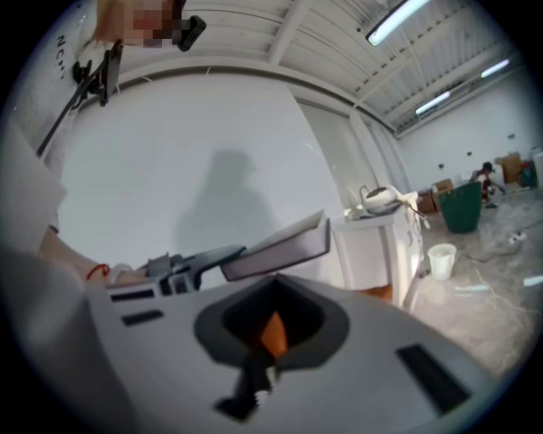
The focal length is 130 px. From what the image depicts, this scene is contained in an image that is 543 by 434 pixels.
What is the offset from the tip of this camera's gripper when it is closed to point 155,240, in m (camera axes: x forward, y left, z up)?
(0.457, 0.655, -0.102)

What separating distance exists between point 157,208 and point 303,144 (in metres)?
1.245

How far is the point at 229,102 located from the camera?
910mm

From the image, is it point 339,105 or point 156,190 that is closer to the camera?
point 156,190

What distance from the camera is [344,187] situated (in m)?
1.488

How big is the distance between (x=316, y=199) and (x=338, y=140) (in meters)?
1.397

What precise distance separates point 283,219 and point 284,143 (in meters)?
0.659

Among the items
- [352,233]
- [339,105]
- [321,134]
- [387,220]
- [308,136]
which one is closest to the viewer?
[387,220]

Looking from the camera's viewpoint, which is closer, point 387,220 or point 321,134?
point 387,220

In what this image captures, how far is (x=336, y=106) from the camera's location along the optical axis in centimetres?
184.4

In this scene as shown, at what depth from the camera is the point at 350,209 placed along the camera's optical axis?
144.6 cm

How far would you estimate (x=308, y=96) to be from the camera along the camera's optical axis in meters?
1.558

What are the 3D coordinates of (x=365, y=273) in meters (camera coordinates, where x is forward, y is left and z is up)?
(0.790, -0.695, -0.457)

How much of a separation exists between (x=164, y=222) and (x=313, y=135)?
58.42 inches

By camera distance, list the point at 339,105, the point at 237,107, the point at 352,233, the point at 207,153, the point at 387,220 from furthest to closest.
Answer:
the point at 339,105 > the point at 237,107 > the point at 352,233 > the point at 207,153 > the point at 387,220

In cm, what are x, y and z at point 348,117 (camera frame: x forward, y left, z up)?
(210.5, -159.3, 203.0)

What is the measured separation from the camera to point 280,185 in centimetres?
91.3

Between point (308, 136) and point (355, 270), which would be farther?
point (308, 136)

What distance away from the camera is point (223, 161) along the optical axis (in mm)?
796

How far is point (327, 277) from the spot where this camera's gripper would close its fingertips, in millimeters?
1019

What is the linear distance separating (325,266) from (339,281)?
23.8 cm

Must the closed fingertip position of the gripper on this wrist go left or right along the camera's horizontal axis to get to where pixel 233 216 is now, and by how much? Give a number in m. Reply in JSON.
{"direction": "left", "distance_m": 0.231}

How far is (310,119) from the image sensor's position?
61.10 inches

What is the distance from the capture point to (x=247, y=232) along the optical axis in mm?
764

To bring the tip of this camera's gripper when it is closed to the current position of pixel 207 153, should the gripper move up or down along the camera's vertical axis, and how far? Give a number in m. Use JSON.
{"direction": "up", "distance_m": 0.453}

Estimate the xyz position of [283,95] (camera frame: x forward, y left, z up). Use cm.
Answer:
(120.0, -12.7, 140.0)

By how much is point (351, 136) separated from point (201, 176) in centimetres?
255.7
